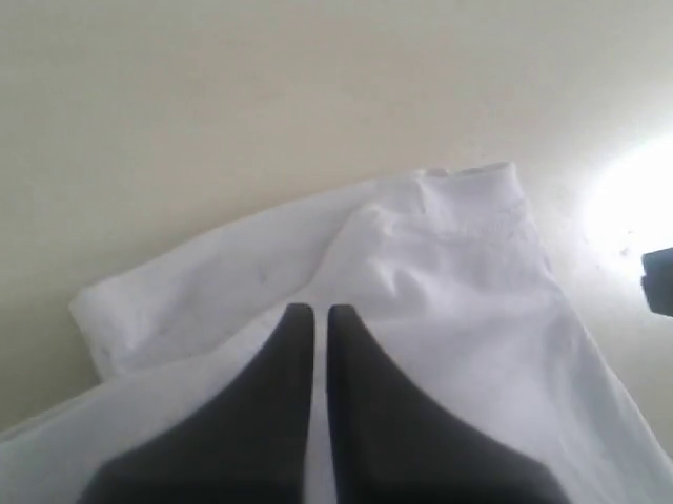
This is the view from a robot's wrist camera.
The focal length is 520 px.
1. The spot at pixel (32, 412) — depth?
148 mm
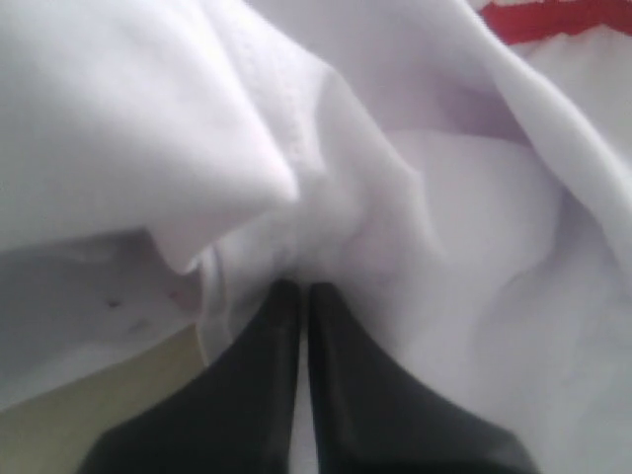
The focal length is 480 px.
2. The spot at pixel (210, 83) — depth?
115 mm
